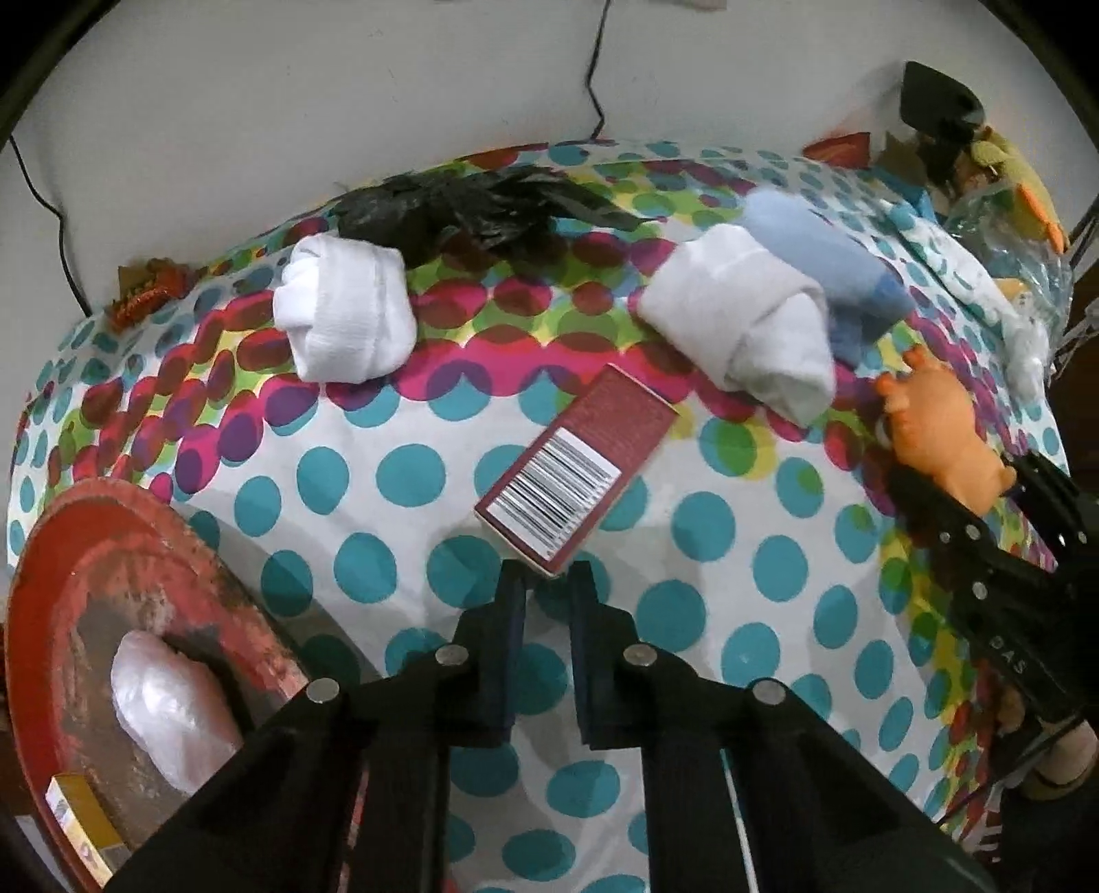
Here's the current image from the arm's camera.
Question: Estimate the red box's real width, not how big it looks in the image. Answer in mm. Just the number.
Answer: 28

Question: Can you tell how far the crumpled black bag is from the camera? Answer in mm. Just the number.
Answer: 136

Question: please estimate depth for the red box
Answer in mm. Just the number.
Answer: 113

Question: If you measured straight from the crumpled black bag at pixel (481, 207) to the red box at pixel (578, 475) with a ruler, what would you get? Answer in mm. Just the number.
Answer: 107

